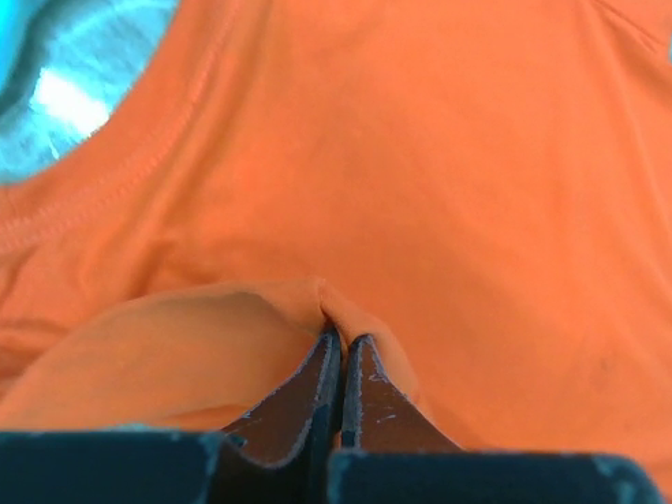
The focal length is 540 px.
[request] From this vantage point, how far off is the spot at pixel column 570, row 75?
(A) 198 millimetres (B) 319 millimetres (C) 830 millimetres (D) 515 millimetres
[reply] B
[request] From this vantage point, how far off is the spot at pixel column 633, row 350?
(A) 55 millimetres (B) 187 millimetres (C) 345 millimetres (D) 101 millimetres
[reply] C
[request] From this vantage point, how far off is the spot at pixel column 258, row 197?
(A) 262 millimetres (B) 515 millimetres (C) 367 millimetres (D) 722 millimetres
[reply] A
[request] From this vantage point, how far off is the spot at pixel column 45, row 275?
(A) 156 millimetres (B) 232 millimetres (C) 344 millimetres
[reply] B
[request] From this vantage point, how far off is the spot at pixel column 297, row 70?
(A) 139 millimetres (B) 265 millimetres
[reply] B
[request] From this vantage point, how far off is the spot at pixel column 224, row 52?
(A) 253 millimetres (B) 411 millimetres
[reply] A
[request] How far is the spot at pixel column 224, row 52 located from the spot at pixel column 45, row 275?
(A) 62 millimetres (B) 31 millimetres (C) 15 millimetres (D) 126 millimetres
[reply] D
